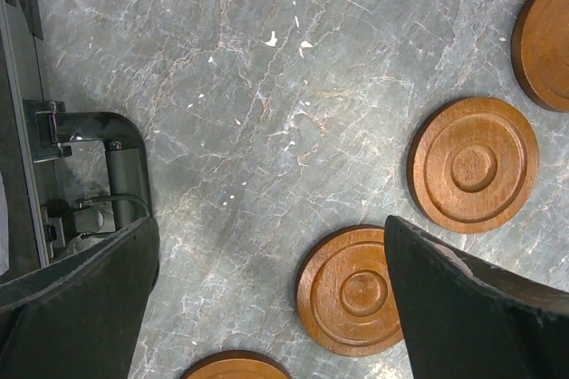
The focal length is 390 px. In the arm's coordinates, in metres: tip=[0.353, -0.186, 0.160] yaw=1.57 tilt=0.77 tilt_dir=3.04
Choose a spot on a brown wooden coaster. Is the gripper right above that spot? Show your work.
Brown wooden coaster: pixel (346, 304)
Where the gripper would land: (250, 178)
Gap right in the image ≈ 0.076 m
Gap up in the image ≈ -0.104 m
Image right, in the arm's axes = (cos(yaw), sin(yaw)) = (cos(1.57), sin(1.57)) = (0.001, 1.000)
Image up, in the arm's axes = (-sin(yaw), cos(yaw)) = (-1.000, 0.001)
Move = gap right · image right + gap up · image up = 0.076 · (0.001, 1.000) + (-0.104) · (-1.000, 0.001) = (0.104, 0.076) m
Goal = tip + move = (0.353, -0.186) + (0.104, 0.076) = (0.457, -0.110) m
Length of the move = √(0.104² + 0.076²) = 0.129 m
Lined up (within 0.02 m)? 0.129 ≥ 0.02, so no
